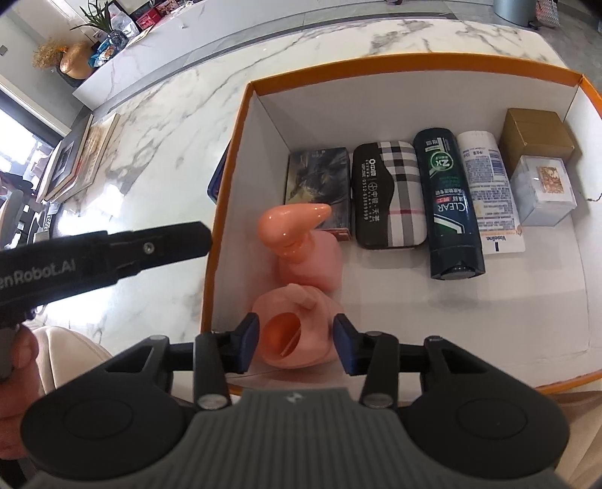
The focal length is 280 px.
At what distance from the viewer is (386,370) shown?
0.235 ft

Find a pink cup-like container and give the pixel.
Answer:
(297,331)

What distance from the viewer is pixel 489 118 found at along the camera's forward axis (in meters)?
0.174

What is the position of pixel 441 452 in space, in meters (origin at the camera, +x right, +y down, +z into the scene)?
(0.026, 0.037, 0.038)

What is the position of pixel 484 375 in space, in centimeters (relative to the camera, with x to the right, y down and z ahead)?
(4.9, 3.2, 5.9)

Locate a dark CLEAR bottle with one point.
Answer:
(448, 203)

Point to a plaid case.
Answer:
(388, 196)

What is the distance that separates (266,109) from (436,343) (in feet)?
0.672

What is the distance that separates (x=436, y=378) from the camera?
0.213 feet

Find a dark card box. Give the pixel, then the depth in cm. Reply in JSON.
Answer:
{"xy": [318, 184], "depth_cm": 22.5}

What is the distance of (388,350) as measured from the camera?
0.275ft

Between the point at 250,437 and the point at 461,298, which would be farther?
the point at 461,298

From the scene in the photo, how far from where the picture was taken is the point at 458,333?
0.169 m

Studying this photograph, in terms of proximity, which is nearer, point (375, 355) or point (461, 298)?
point (375, 355)

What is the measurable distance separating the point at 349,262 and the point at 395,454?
181 mm

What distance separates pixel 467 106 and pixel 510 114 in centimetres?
3.9

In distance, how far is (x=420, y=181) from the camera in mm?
202

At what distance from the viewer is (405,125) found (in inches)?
8.04

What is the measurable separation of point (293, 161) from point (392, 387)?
0.714ft

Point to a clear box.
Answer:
[542,188]

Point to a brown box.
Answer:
[534, 135]

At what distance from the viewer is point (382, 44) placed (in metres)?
0.314

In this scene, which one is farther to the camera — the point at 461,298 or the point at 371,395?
the point at 461,298
